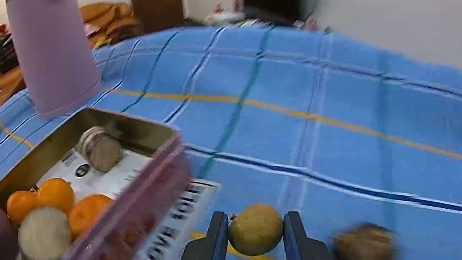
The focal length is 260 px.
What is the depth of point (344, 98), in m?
0.275
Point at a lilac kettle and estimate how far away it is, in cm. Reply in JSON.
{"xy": [60, 72], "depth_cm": 30.2}
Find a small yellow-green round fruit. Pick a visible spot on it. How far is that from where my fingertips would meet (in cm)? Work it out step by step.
Where the fingertips would meet: at (256, 223), depth ~ 12.9 cm
Small yellow-green round fruit: at (256, 230), depth ~ 11.2 cm
Ahead = object depth - fingertip depth = 11.2 - 12.9 = -1.7 cm
Right of the fingertips ~ 0.0 cm
Down from the fingertips ~ -0.2 cm
Total distance = sqrt(ahead**2 + right**2 + down**2) = sqrt((-1.7)**2 + 0.0**2 + (-0.2)**2) = 1.7 cm
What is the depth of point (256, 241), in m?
0.111
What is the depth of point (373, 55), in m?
0.281
